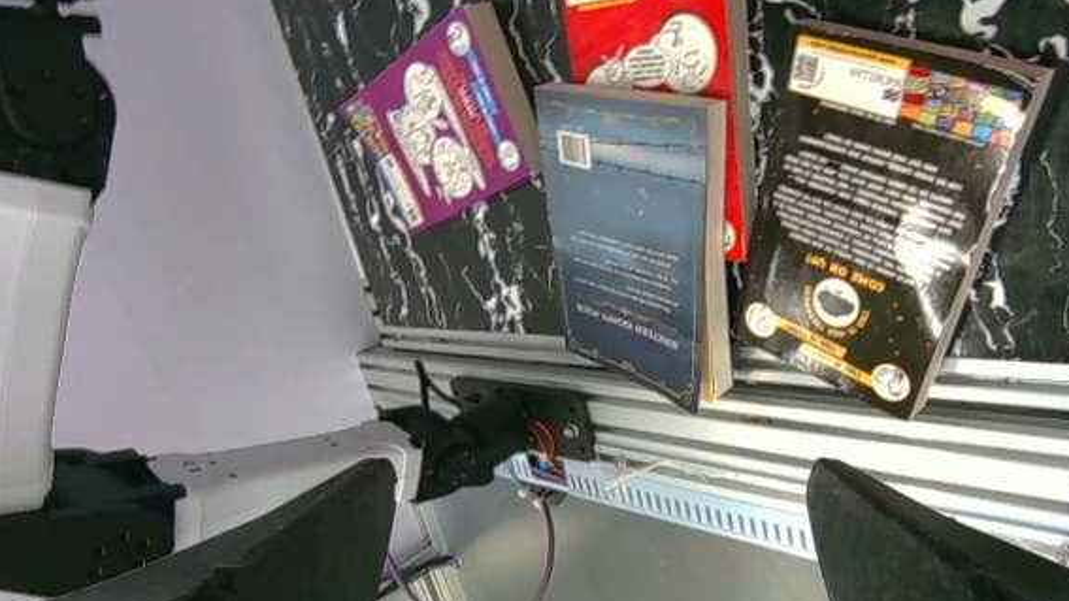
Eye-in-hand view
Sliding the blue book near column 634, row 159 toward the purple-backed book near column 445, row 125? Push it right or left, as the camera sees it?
Left.
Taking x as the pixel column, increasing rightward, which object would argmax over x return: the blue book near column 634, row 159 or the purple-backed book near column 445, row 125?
The blue book.
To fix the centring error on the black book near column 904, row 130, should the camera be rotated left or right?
Right.
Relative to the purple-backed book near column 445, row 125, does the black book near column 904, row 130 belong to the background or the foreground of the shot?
The foreground.
